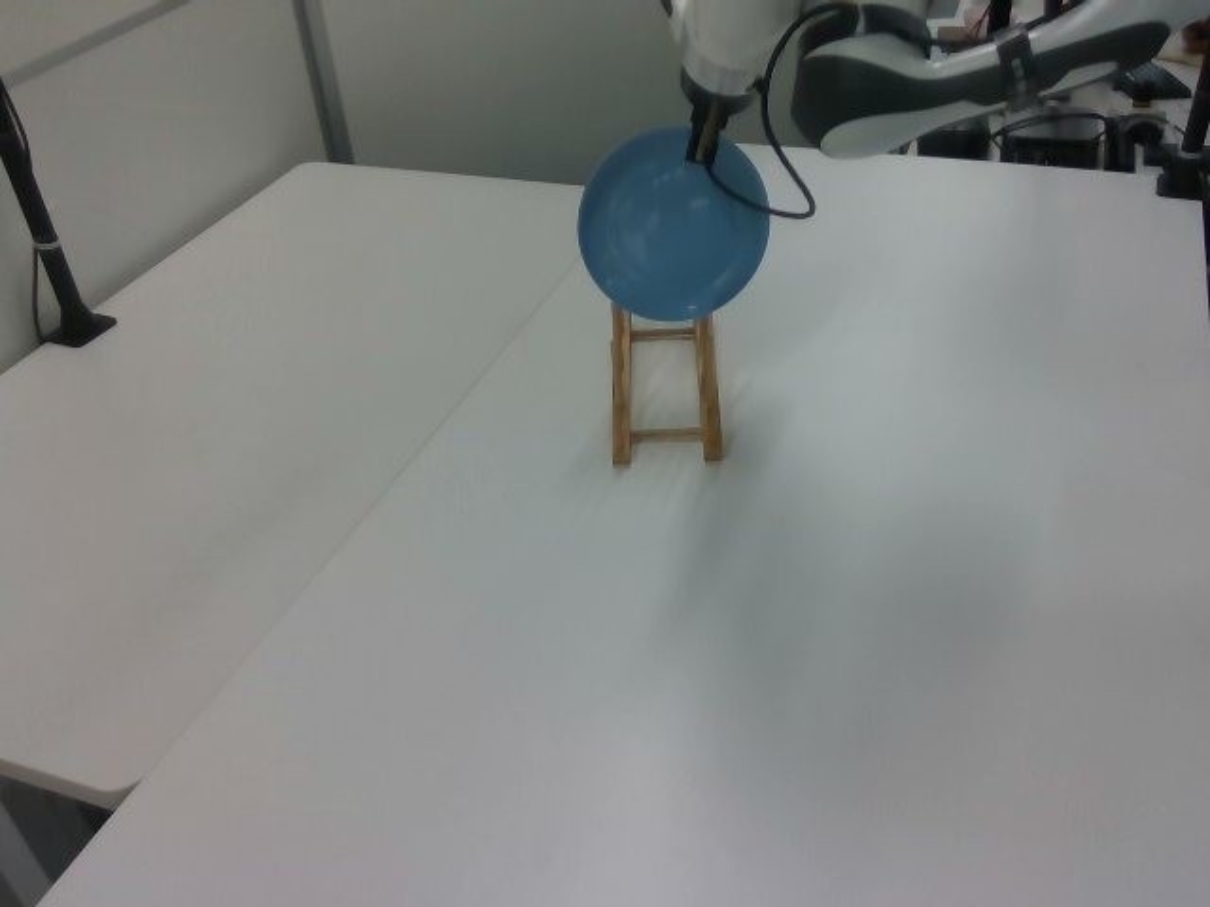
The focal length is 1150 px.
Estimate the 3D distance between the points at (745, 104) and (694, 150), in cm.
6.6
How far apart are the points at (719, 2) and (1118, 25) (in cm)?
27.6
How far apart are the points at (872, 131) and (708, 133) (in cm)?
24.1
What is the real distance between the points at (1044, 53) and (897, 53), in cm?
10.1
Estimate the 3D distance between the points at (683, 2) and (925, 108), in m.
0.237
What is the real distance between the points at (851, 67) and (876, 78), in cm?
2.0
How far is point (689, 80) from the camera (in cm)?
101.1
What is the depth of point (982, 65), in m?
0.816
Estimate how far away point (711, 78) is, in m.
0.960
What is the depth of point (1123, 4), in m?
0.778
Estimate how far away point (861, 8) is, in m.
0.841
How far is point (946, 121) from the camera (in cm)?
85.9
